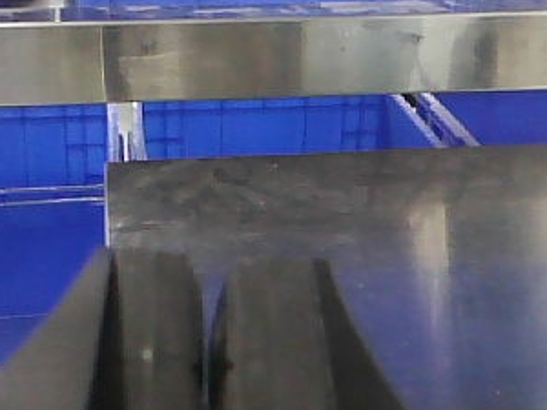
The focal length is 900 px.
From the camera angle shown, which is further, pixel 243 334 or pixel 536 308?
pixel 536 308

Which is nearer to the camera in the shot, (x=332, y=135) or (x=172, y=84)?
(x=172, y=84)

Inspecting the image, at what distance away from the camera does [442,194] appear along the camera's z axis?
0.57 metres

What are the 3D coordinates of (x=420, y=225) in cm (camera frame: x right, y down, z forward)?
(8.5, 1.1, 54.4)

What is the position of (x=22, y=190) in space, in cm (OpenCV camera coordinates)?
(-31.0, -1.7, 109.7)

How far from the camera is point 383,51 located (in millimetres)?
640

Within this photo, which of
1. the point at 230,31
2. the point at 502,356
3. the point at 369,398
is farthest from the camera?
the point at 230,31

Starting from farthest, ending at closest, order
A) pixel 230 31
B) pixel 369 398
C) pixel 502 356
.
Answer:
pixel 230 31
pixel 502 356
pixel 369 398

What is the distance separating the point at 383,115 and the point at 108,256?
3.924 feet

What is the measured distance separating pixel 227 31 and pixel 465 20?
0.17 metres

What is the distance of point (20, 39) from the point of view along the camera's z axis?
1.913 feet

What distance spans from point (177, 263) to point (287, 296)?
0.053 ft

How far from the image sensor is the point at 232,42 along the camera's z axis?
0.61 metres

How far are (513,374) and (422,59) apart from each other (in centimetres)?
28.1

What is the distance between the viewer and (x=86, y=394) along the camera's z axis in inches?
3.23

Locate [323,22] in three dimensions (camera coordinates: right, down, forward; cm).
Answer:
(3.5, -12.5, 61.8)

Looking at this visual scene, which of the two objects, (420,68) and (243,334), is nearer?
(243,334)

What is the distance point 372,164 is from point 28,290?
66.7 centimetres

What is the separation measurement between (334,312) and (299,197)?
1.554 feet

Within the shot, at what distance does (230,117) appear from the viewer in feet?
4.18

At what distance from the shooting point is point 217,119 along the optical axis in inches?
50.03

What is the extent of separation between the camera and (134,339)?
9.9cm

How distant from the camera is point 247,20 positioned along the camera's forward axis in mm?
610
